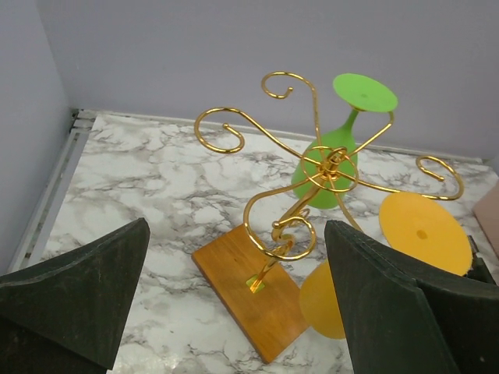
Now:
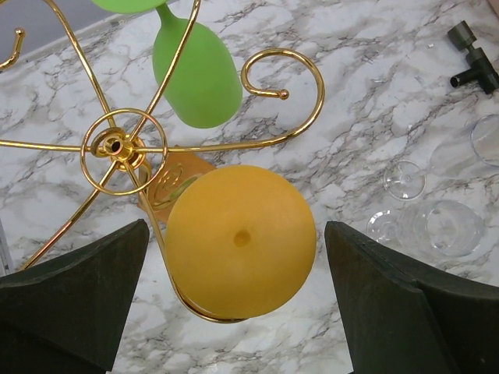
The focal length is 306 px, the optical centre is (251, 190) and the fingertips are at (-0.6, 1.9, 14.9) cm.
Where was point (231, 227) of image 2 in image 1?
[415, 225]
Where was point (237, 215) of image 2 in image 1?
[420, 220]
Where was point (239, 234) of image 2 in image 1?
[419, 231]
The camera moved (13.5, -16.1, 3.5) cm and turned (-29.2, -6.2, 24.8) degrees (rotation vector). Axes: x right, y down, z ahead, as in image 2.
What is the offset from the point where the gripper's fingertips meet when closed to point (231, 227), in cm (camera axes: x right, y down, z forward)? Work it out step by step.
Match in image 1: (415, 225)
Lens distortion: small
With the camera's turn undone = (415, 225) rotated by (29.2, 6.2, -24.8) degrees = (450, -38)
Parallax in y = -38 - 227 = -265 px
Pixels from centre = -38 - 190 = -228 px
Depth = (focal length × move down - pixels from centre × move ahead) / parallax = (306 × (-16.1) - (-228) × 3.5) / (-265) = (-4926.6 - (-798)) / (-265) = -4128.6 / (-265) = 15.6 cm
Right of the camera = (x - centre x) × depth / focal length = (231 - 251) × 15.6 / 306 = -1.0 cm
Down from the camera = (y - centre y) × depth / focal length = (227 - 190) × 15.6 / 306 = 1.9 cm
From the fingertips = (right, down, depth) - fingertips = (-1.0, 1.9, 15.6) - (-0.6, 1.9, 14.9) = (-0.4, 0.0, 0.7) cm
Would the fingertips close on that exact spot? yes
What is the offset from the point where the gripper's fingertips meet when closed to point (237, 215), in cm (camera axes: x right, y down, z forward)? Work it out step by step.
Match in image 1: (420, 220)
Lens distortion: small
With the camera's turn undone = (420, 220) rotated by (29.2, 6.2, -24.8) degrees = (456, -49)
Parallax in y = -49 - 215 = -264 px
Pixels from centre = -49 - 190 = -239 px
Depth = (focal length × move down - pixels from centre × move ahead) / parallax = (306 × (-16.1) - (-239) × 3.5) / (-264) = (-4926.6 - (-836.5)) / (-264) = -4090.1 / (-264) = 15.5 cm
Right of the camera = (x - centre x) × depth / focal length = (237 - 251) × 15.5 / 306 = -0.7 cm
Down from the camera = (y - centre y) × depth / focal length = (215 - 190) × 15.5 / 306 = 1.3 cm
From the fingertips = (right, down, depth) - fingertips = (-0.7, 1.3, 15.5) - (-0.6, 1.9, 14.9) = (-0.1, -0.6, 0.6) cm
Would the fingertips close on that exact spot? maybe
